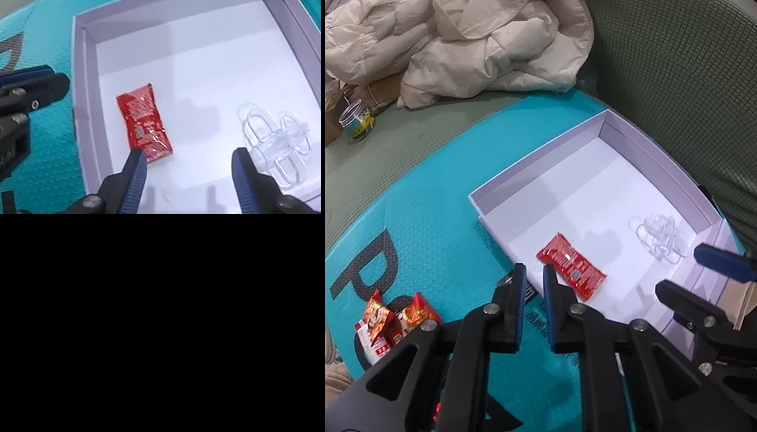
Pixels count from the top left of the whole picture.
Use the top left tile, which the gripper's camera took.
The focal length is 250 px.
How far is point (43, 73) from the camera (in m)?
0.145
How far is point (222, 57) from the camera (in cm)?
25.7
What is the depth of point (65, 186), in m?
0.211
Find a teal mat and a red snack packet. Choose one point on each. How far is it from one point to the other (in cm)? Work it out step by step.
Teal mat: at (37, 18), depth: about 32.0 cm
Red snack packet: at (144, 121), depth: about 22.8 cm
Difference across the image: about 23.5 cm
Depth difference = 32.0 - 22.8 = 9.2 cm
Total distance = sqrt(difference across the image^2 + depth difference^2) = sqrt(23.5^2 + 9.2^2) = 25.2 cm
